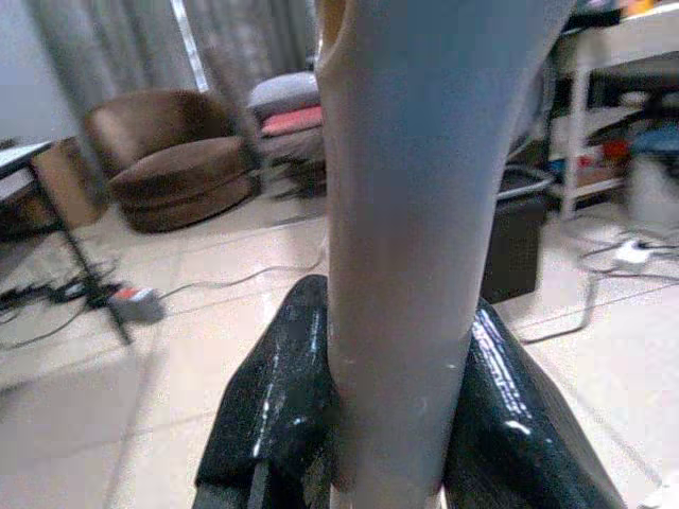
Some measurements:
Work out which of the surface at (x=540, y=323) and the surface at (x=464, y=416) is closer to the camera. surface at (x=464, y=416)
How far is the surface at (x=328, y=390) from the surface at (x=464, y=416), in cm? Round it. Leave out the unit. 2
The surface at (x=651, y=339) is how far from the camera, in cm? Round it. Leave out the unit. 99
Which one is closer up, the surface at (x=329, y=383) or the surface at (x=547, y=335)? surface at (x=329, y=383)
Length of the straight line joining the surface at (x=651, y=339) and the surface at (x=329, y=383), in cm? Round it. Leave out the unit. 119
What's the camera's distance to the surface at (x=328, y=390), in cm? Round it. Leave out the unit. 6
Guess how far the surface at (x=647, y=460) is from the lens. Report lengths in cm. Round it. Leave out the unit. 78
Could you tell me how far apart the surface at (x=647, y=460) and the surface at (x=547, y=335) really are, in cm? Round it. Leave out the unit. 33
